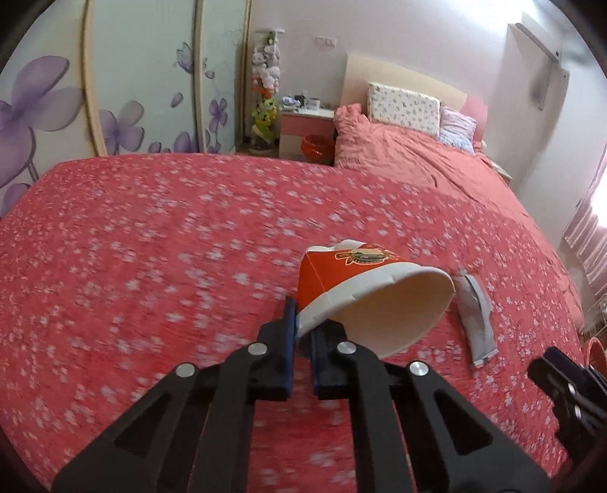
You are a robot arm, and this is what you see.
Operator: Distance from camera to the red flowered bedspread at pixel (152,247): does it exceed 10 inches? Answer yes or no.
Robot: No.
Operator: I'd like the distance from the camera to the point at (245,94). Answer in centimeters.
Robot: Approx. 168.9 centimeters.
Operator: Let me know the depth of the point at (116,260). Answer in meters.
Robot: Approx. 0.179 meters.
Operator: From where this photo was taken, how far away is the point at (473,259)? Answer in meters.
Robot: Approx. 0.237 meters.
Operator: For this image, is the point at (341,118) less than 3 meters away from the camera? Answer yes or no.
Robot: Yes.
